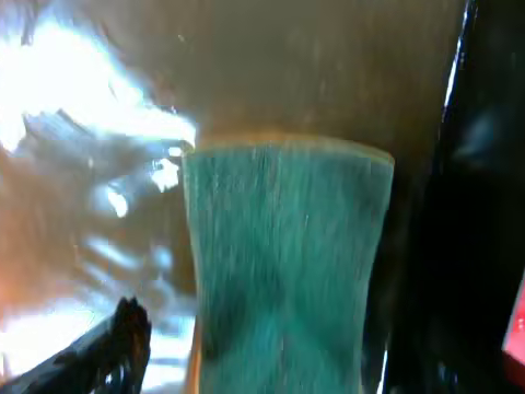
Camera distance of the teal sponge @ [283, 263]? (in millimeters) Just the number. 98
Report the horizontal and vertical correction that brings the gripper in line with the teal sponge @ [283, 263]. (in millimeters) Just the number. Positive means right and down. [1, -13]
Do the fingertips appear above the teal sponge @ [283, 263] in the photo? no
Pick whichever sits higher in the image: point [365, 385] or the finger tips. the finger tips
